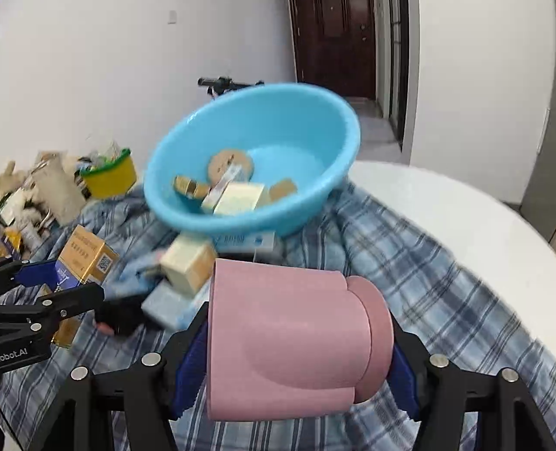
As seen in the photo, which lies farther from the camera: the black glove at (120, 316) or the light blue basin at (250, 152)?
light blue basin
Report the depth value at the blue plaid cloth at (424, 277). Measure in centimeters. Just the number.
27.4
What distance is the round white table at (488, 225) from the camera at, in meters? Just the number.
0.348
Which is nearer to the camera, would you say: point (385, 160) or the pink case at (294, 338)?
pink case at (294, 338)
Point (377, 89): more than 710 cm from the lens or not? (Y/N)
N
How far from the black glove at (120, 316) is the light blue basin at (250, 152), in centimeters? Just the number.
35.9
